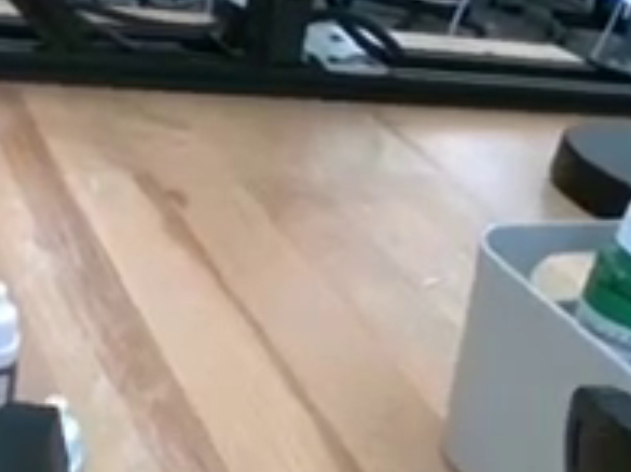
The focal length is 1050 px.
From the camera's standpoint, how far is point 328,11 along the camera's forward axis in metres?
0.691

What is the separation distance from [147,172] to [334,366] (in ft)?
0.593

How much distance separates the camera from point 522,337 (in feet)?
1.094

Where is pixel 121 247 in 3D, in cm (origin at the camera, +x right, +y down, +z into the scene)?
(-8.7, 0.5, 46.4)

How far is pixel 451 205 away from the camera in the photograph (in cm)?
59.8

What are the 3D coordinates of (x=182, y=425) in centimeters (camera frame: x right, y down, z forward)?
(-4.6, 6.5, 35.8)

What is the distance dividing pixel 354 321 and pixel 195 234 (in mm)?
90

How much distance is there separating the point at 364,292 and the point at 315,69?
0.268 meters

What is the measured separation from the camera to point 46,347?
1.249 ft

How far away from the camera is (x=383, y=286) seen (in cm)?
48.8

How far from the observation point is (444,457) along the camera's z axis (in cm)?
38.0

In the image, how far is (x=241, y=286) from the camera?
1.497 ft

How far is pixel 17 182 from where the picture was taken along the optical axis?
19.60 inches

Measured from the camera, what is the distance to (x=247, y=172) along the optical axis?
1.885 ft

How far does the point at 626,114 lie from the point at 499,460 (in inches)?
21.86

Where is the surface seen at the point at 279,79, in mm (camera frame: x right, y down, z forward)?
(-25, -103, 695)
